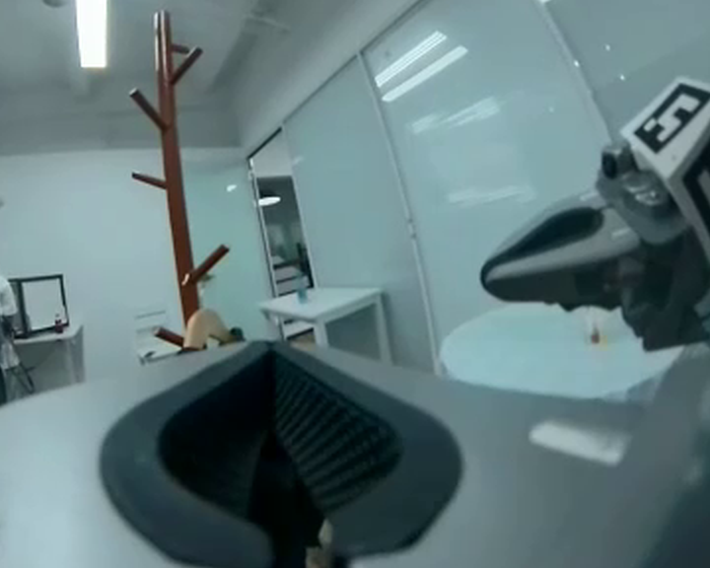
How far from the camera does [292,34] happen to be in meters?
2.144

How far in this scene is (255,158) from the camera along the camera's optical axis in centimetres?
331.3

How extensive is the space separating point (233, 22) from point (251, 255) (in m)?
2.659

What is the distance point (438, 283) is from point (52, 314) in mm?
3005

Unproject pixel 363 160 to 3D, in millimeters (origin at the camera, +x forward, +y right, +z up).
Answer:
(2118, 97, 902)

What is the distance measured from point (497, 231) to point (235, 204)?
2.768 meters

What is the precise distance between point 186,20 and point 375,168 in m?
2.371

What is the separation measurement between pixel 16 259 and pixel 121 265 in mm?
1069

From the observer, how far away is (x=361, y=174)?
7.117ft

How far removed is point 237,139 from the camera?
3.223 meters

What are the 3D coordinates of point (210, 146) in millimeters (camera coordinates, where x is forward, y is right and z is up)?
(2983, -1693, 1615)

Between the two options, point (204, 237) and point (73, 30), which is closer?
point (73, 30)

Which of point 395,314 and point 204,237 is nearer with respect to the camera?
point 395,314

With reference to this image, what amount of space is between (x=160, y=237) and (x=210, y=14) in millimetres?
2413

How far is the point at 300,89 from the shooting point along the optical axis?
7.615 ft

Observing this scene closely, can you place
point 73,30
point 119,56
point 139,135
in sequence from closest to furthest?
1. point 73,30
2. point 119,56
3. point 139,135

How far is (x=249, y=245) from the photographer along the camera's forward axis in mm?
3344

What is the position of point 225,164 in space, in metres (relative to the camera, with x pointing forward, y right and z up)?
(3.120, -1.519, 1.412)

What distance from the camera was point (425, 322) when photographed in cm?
212.2

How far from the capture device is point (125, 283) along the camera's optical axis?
2.409m

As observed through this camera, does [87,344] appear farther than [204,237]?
No

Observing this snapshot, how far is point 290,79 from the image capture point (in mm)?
2364

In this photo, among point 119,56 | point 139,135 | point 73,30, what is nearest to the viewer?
point 73,30
